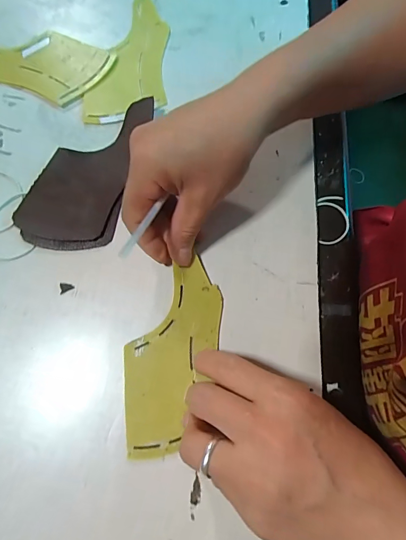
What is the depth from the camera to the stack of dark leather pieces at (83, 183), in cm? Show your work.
Opposite edges: (140, 99), (90, 249)
Physical size across the view ≈ 13.3 cm
Size in pixels = √((140 - 90)² + (249 - 99)²) = 158 px
Focal length ≈ 350 px
Depth = focal length · physical size / size in pixels = 350 · 13.3 / 158 = 29.5 cm
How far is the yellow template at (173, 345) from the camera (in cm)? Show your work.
Opposite edges: (203, 266), (128, 457)
Physical size across the view ≈ 14.9 cm
Size in pixels = √((203 - 128)² + (457 - 266)²) = 205 px
Depth = focal length · physical size / size in pixels = 350 · 14.9 / 205 = 25.4 cm
